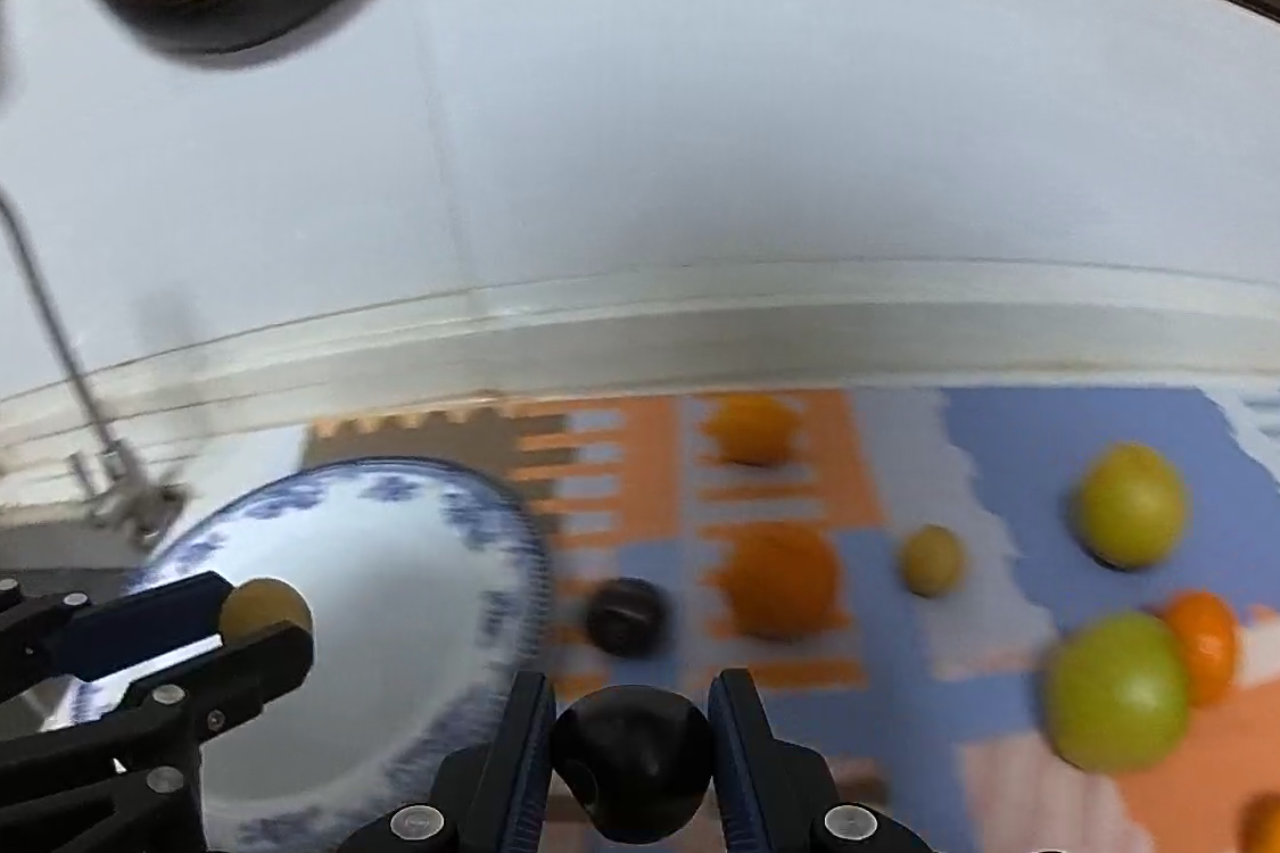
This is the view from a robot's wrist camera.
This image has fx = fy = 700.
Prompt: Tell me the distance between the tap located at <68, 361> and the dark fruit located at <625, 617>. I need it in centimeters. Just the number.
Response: 33.3

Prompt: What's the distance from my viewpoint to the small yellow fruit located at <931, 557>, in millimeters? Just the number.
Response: 231

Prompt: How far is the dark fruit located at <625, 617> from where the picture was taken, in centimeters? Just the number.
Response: 22.6

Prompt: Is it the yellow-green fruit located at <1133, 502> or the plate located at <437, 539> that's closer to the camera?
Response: yellow-green fruit

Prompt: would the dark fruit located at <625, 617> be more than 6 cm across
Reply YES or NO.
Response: NO

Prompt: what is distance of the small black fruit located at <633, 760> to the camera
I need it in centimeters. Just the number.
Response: 10.4

